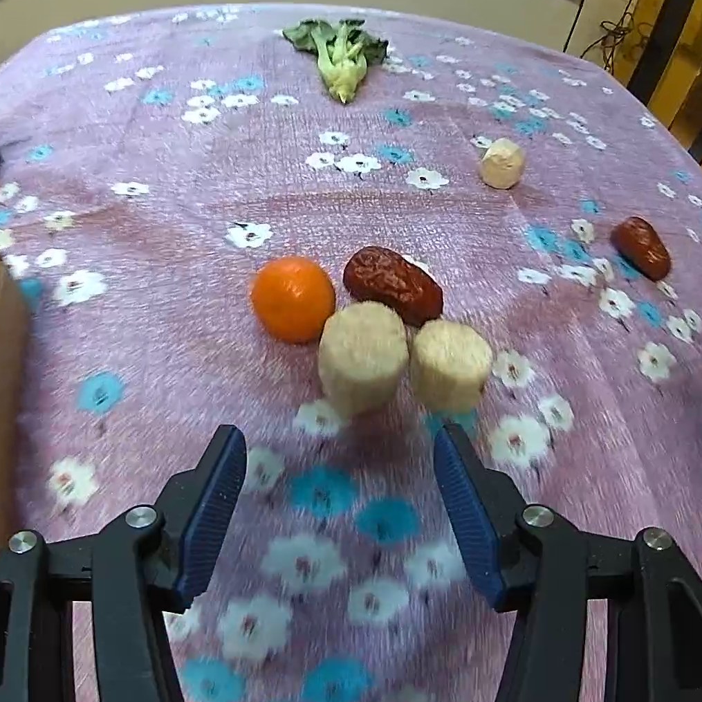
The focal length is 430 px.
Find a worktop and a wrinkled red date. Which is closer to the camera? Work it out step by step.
Worktop: at (153, 231), depth: about 20.4 cm
Wrinkled red date: at (393, 283), depth: about 17.3 cm
Compare the depths: 17.3 < 20.4
Answer: wrinkled red date
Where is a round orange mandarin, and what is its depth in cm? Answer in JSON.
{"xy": [292, 299], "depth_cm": 16.0}
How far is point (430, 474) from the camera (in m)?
0.152
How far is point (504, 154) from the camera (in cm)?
24.4
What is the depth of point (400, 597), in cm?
12.4
